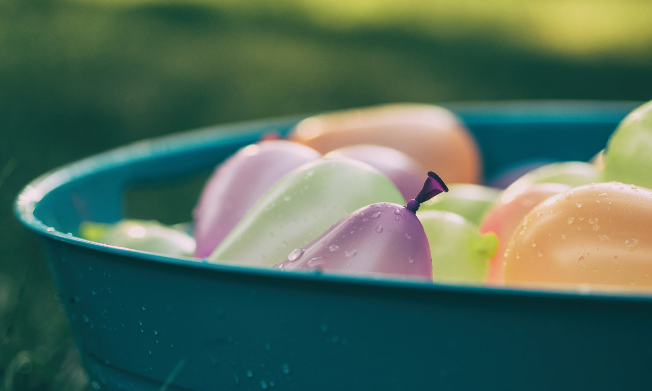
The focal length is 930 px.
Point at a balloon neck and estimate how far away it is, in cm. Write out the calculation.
Position in the image: (427, 191)
Opposite edges: (409, 209), (440, 178)
Apparent size = √((440 - 409)² + (209 - 178)²) = 44 px
Real size ≈ 1.7 cm
Depth = focal length × real size / apparent size = 930 × 1.7 / 44 = 35.9 cm
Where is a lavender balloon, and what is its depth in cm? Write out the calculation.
Position in the image: (373, 240)
Opposite edges: (272, 266), (447, 189)
Apparent size = √((447 - 272)² + (266 - 189)²) = 191 px
Real size ≈ 7.0 cm
Depth = focal length × real size / apparent size = 930 × 7.0 / 191 = 34.1 cm
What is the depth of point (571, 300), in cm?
28.1
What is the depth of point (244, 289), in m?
0.31
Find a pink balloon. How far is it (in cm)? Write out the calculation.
Position in the image: (242, 187)
Opposite edges: (195, 232), (291, 141)
Apparent size = √((291 - 195)² + (232 - 141)²) = 132 px
Real size ≈ 6.5 cm
Depth = focal length × real size / apparent size = 930 × 6.5 / 132 = 45.8 cm
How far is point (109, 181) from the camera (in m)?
0.52
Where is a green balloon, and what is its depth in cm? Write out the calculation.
Position in the image: (303, 209)
Opposite edges: (208, 258), (378, 172)
Apparent size = √((378 - 208)² + (258 - 172)²) = 191 px
Real size ≈ 7.9 cm
Depth = focal length × real size / apparent size = 930 × 7.9 / 191 = 38.5 cm
